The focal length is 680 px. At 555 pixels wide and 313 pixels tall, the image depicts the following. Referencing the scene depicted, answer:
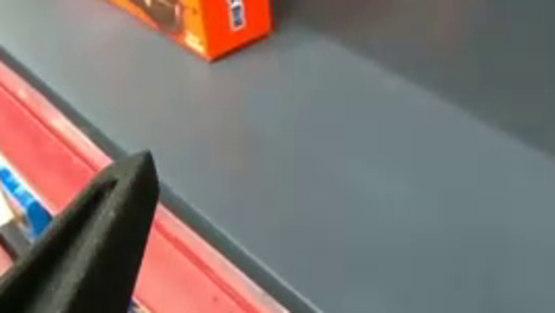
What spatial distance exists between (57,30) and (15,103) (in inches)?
1.99

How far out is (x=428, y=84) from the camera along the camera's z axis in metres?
0.34

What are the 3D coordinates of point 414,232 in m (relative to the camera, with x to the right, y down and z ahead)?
(0.055, 0.031, 0.272)

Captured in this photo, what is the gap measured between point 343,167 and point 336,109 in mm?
41

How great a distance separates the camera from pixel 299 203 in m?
0.29

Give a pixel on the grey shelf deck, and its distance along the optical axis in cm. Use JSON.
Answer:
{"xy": [503, 220], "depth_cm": 27.2}

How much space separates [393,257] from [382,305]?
0.02 meters

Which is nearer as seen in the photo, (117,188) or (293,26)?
(117,188)

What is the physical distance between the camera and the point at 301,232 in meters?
0.28

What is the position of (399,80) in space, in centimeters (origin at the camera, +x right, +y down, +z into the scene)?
(6.2, -3.8, 34.8)

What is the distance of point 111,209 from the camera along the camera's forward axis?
10.9 cm

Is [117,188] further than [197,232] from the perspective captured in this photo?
No

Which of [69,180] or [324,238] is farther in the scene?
[69,180]

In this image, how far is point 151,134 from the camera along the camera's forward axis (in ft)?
1.10

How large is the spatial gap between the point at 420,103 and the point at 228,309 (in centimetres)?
13.7

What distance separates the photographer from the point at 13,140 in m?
0.41

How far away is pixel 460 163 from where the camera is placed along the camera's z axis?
29.9 centimetres

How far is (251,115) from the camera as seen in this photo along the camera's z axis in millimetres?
338
